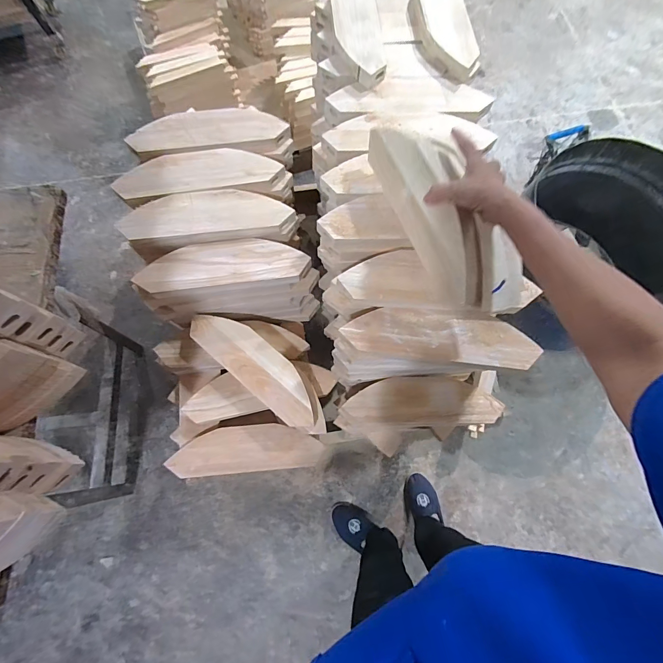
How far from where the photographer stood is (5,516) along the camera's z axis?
37.6cm

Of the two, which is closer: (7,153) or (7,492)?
(7,492)

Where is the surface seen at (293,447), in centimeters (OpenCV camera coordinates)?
(-7.9, 24.2, 74.2)

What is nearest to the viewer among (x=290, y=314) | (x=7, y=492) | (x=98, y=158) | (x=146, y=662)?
(x=7, y=492)

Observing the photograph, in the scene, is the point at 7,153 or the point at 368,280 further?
the point at 7,153

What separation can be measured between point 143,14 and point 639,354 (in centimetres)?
188.6

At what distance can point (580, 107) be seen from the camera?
5.289 feet

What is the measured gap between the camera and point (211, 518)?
1090 millimetres

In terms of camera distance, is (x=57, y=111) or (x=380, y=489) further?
(x=57, y=111)

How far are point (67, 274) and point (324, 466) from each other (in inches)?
45.46

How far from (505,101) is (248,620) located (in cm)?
220.9

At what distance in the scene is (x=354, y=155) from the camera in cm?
66.7

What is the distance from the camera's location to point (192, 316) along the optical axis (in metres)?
0.727

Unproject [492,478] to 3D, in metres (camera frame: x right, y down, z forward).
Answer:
(0.520, 0.474, 1.150)

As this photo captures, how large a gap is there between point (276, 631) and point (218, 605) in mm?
210

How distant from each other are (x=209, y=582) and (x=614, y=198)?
5.733 feet

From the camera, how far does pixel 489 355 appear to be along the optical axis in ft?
1.902

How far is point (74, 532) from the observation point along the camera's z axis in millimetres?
1059

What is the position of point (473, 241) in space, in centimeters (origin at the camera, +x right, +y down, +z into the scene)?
(18.8, -12.0, 47.2)

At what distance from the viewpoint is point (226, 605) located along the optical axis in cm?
100.5

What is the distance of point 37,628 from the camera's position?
3.169 feet

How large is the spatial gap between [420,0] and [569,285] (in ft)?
2.580

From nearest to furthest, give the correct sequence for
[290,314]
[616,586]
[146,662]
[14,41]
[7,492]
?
[616,586] → [7,492] → [290,314] → [146,662] → [14,41]
